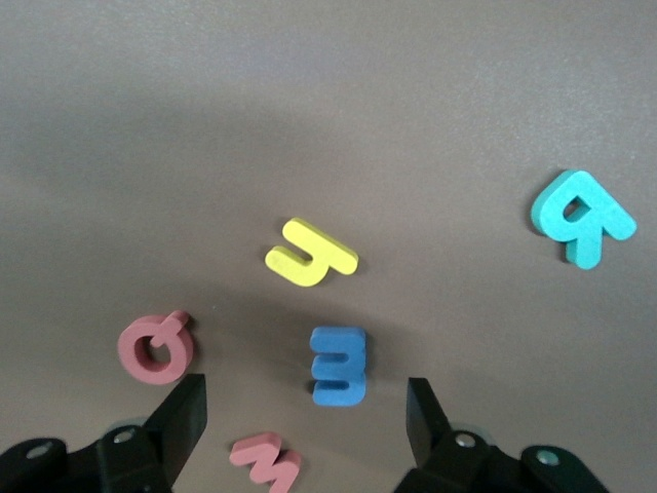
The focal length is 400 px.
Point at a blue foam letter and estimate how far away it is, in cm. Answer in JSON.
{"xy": [598, 216], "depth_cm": 14.8}
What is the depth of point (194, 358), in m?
0.188
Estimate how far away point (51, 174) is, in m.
0.168
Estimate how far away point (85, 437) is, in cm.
20.7
